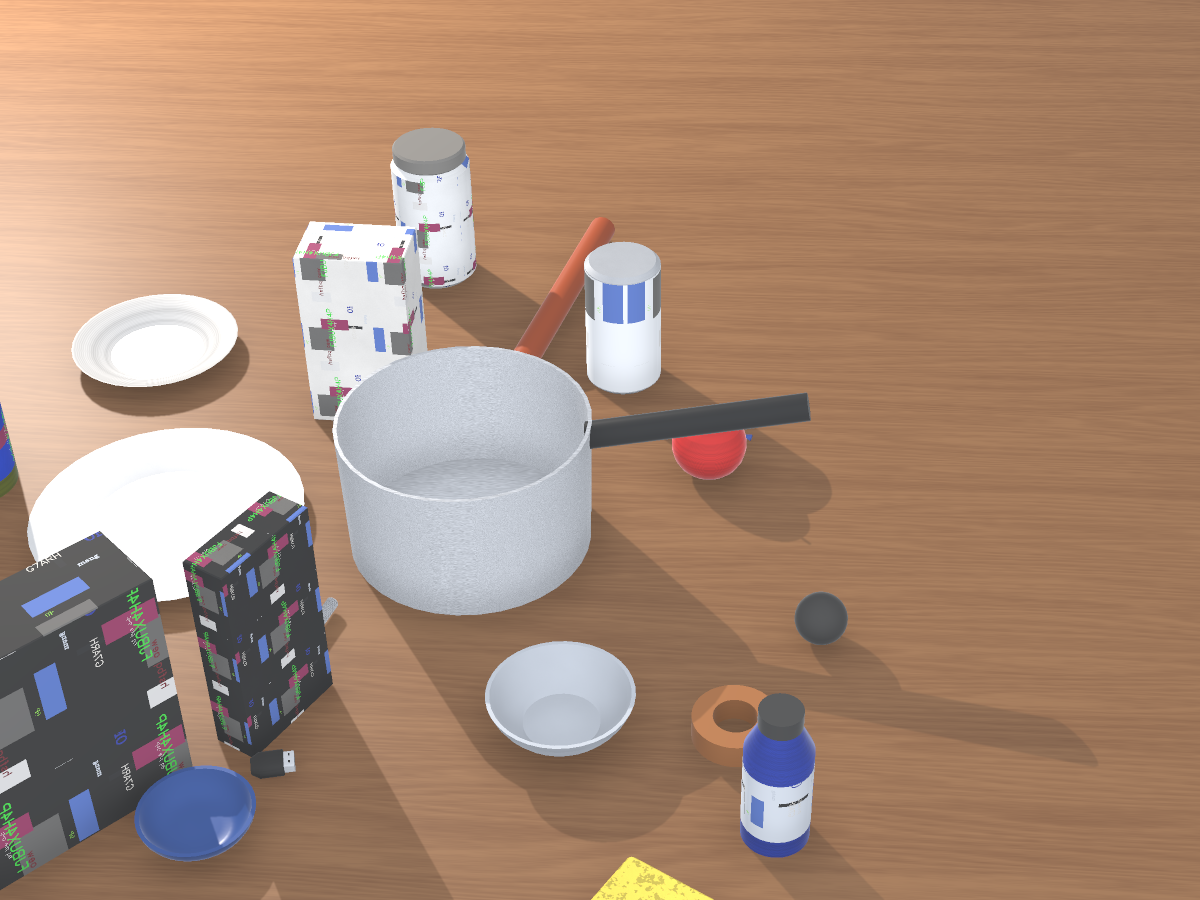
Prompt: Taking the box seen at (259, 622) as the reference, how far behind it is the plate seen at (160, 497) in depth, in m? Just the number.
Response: 0.28

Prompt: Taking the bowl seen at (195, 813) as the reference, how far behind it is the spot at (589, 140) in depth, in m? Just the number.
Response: 0.75

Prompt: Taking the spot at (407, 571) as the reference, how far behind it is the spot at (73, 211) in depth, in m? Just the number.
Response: 0.51

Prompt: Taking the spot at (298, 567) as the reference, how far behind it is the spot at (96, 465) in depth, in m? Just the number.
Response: 0.28

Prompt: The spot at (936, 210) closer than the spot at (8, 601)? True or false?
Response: False

